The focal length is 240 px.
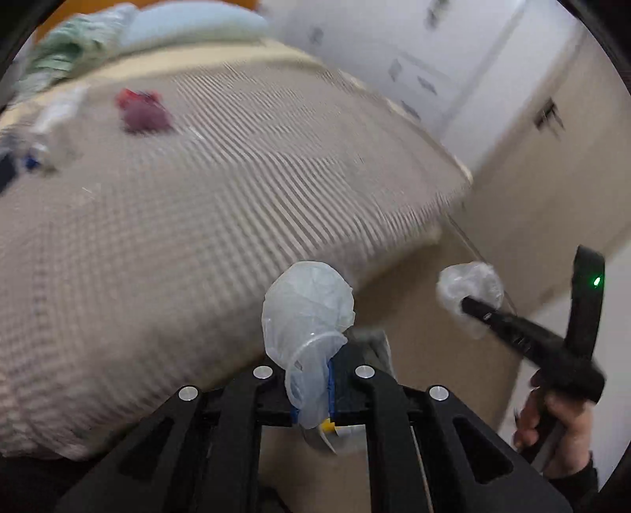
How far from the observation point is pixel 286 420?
0.065 metres

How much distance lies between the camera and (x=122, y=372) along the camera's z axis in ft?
0.483

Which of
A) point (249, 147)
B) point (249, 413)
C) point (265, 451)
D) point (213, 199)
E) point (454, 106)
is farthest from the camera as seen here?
point (454, 106)

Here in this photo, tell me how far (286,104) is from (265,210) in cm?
36.6

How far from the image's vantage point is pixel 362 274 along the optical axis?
35.9 centimetres

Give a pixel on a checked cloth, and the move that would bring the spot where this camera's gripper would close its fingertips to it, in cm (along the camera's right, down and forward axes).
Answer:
(197, 221), offset (-11.4, -7.8, 9.1)

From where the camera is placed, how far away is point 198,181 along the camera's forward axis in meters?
0.250

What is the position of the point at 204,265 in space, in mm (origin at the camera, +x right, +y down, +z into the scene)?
(-96, 1, 201)

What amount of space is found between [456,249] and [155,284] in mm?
1429

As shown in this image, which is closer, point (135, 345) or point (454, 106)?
point (135, 345)

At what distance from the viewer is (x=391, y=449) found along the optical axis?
4.4 centimetres

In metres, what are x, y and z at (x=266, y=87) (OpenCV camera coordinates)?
(-0.121, -0.465, 0.502)

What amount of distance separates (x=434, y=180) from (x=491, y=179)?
910 mm

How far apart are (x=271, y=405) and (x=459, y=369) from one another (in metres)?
1.036

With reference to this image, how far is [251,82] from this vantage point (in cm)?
50.0

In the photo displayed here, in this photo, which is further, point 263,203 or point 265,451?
point 265,451

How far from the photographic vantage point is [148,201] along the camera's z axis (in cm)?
21.2

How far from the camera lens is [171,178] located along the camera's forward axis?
238 mm
